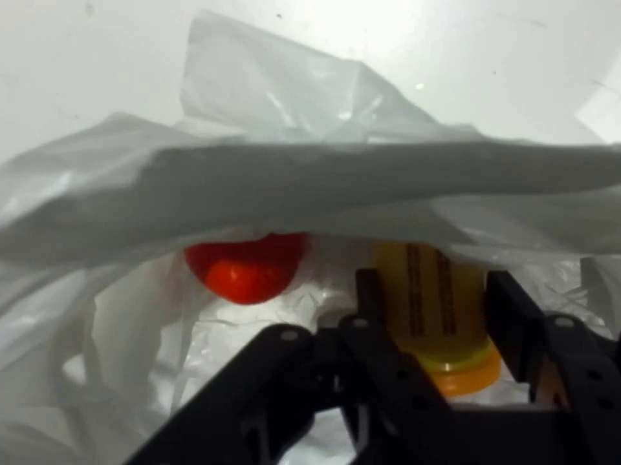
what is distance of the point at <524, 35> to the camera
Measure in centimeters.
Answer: ~16 cm
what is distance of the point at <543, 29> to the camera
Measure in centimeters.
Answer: ~16 cm
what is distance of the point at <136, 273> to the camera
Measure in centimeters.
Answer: ~19 cm
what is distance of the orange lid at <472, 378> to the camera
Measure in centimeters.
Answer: ~15 cm
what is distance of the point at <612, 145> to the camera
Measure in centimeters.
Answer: ~16 cm
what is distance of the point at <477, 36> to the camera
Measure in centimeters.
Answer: ~17 cm
